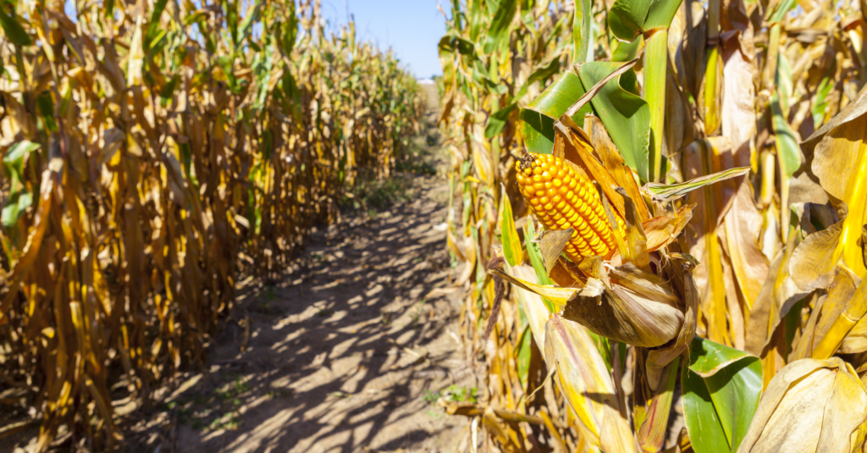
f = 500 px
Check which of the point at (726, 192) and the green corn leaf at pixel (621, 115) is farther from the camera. the point at (726, 192)
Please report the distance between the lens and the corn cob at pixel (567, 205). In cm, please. ~45.4 centimeters
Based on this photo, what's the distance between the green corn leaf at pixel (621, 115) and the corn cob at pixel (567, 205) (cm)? ~12.9 centimeters
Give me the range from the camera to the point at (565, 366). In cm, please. ~60.4 centimeters
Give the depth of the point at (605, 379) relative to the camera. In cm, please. ~60.5 centimeters
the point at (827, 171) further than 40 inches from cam no
